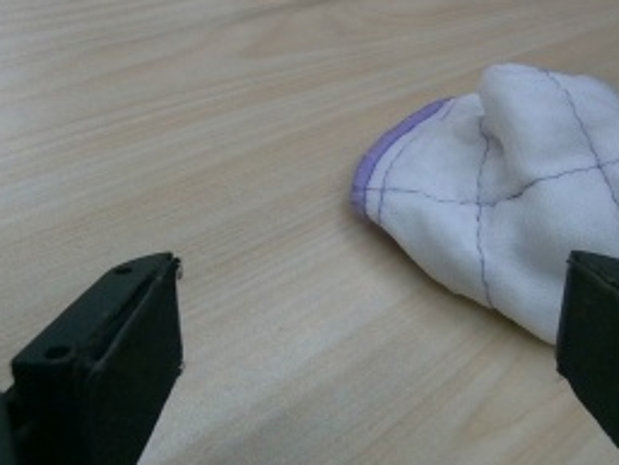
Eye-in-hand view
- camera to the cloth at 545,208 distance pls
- 6.0 inches
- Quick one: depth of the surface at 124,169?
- 7.1 inches
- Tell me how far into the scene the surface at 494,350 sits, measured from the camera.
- 6.4 inches
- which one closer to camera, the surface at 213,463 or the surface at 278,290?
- the surface at 213,463
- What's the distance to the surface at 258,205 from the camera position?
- 7.2 inches
